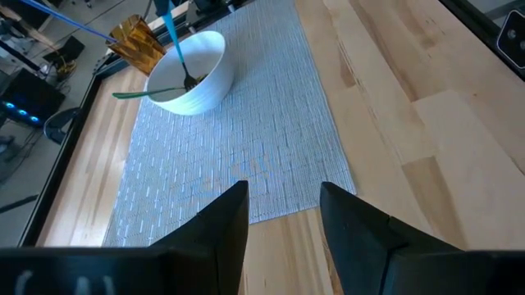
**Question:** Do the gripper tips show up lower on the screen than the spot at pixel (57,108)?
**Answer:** Yes.

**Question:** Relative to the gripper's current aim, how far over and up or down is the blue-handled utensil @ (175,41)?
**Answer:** You'd go 15.7 cm left and 7.5 cm up.

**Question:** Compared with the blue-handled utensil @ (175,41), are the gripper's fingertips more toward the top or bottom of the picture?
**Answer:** The gripper's fingertips are closer to the bottom edge than the blue-handled utensil @ (175,41).

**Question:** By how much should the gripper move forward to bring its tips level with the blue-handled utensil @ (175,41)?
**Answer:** Roughly 36.8 cm.

